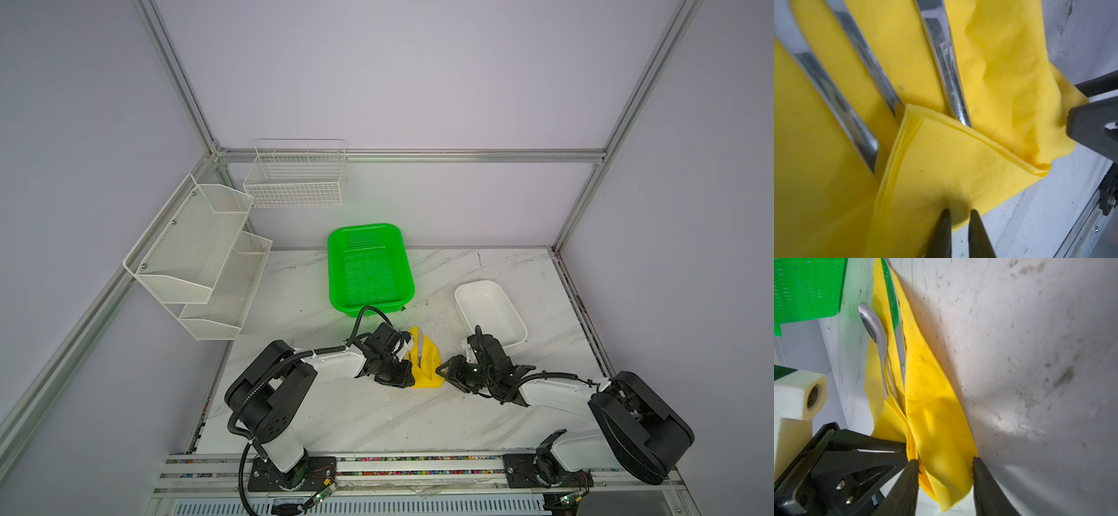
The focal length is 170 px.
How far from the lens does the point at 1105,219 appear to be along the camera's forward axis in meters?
0.297

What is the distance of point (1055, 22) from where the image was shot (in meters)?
0.115

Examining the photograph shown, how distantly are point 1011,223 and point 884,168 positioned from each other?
116mm

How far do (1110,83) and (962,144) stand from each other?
0.368 feet

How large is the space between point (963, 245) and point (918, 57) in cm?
10.9

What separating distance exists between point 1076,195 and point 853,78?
258 millimetres

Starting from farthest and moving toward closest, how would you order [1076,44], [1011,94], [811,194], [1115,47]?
[1115,47] > [1076,44] > [1011,94] > [811,194]

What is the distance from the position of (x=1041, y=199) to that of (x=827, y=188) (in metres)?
0.166

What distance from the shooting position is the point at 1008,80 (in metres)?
0.083

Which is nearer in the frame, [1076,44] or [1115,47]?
[1076,44]

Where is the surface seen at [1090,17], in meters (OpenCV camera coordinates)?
(0.127, -0.092, 0.137)

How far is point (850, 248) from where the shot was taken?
7.6cm

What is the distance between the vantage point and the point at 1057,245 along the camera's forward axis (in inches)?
8.01

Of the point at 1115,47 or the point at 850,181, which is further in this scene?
the point at 1115,47

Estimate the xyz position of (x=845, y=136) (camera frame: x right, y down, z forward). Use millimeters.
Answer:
(-36, 3, 67)

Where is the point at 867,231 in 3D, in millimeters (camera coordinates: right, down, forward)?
(-32, 40, 78)

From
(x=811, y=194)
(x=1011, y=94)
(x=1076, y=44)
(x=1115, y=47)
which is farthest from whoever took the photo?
(x=1115, y=47)

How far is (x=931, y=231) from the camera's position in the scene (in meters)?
0.088

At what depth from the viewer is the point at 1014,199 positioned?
0.135m

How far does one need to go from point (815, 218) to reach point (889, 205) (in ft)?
0.081

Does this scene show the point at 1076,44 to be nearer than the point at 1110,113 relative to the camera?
No

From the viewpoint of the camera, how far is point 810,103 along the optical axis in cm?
6.0

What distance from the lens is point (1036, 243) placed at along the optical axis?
0.561 ft
